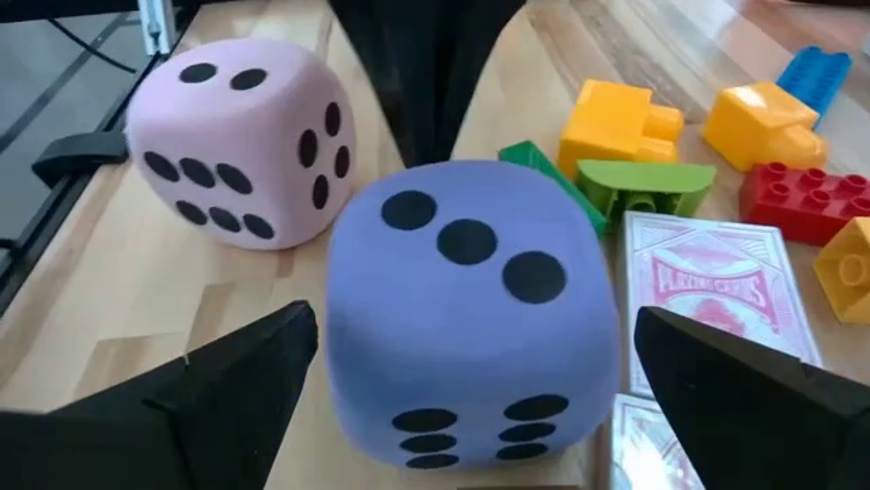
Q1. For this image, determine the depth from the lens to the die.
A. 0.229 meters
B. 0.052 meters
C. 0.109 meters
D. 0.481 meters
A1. C.

